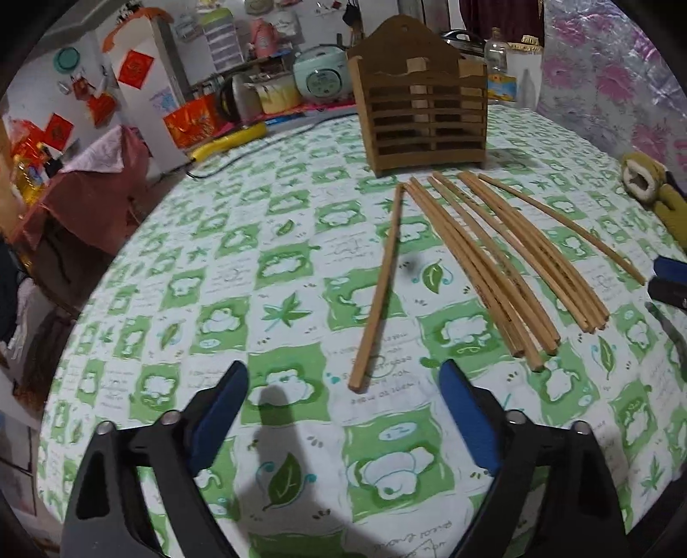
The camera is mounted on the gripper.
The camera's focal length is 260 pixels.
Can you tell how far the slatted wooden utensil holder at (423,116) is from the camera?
22.3 centimetres
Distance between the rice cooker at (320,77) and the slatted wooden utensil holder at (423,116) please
68.5 centimetres
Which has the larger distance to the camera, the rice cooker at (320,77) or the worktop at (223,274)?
The rice cooker
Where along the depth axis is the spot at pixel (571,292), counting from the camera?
12.7 centimetres
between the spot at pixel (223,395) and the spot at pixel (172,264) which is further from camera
The spot at pixel (172,264)
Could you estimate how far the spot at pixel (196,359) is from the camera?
14.0 centimetres
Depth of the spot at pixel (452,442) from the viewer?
9.3 centimetres
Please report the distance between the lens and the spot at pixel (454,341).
12.7 centimetres
